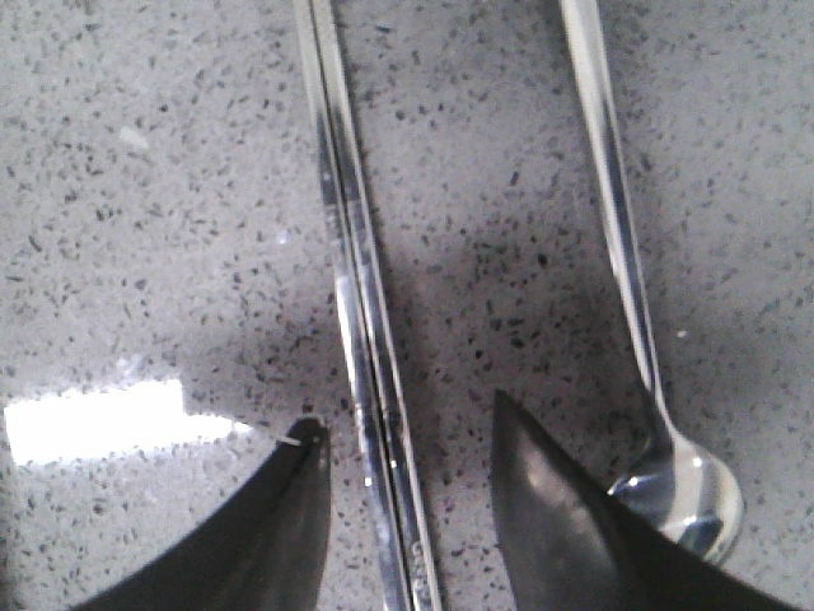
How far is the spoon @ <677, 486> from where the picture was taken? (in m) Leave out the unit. 0.153
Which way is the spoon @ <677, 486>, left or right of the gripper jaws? right
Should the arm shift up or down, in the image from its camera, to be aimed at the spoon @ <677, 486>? down
